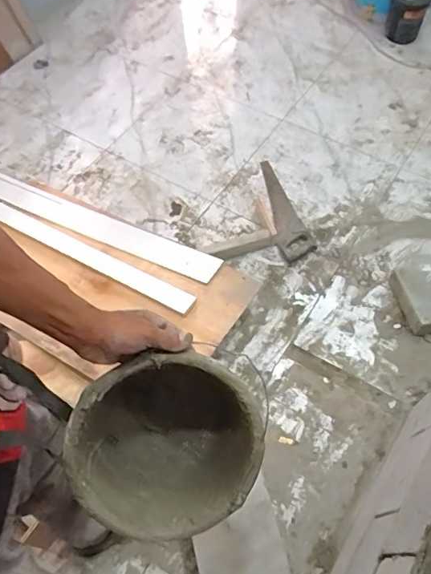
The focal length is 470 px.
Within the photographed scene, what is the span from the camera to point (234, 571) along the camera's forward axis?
1.02 m

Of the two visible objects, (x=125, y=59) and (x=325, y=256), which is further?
(x=125, y=59)

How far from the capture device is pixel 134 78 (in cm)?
191.6

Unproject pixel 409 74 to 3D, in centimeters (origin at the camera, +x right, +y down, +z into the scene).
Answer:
(78.4, -85.9, 187.9)

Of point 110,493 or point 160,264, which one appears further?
point 160,264

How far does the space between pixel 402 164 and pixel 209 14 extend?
1.17 m

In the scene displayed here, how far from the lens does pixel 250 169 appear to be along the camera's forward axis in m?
1.69

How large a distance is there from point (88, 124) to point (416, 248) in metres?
1.29

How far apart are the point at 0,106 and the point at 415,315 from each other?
1.69m

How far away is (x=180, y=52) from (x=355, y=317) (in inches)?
54.53

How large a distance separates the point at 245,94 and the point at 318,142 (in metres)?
0.38

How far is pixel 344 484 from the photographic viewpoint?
1.15 meters

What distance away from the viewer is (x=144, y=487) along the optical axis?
63.9 cm

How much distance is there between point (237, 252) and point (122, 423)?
902 millimetres

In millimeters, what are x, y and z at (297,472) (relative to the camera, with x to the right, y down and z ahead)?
(208, 471, 1175)

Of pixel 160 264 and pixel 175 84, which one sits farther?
pixel 175 84

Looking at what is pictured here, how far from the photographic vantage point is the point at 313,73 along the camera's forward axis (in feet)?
6.32

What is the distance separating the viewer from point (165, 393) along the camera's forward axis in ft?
2.35

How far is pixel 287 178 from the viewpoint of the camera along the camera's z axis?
5.461 feet

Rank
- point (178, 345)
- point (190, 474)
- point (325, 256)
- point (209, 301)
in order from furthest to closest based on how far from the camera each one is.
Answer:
point (325, 256) → point (209, 301) → point (190, 474) → point (178, 345)

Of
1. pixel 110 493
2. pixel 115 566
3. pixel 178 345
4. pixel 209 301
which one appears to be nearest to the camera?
pixel 178 345

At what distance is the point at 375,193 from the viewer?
5.313ft

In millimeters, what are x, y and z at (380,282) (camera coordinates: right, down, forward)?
(510, -14, 1429)
